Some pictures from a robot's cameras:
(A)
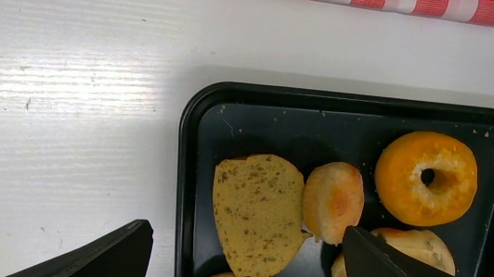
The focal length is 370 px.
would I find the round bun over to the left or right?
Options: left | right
right
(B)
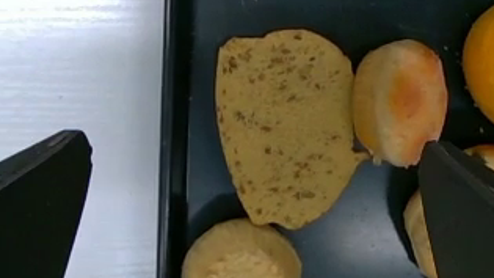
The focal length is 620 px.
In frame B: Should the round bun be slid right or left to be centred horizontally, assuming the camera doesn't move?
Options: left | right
left
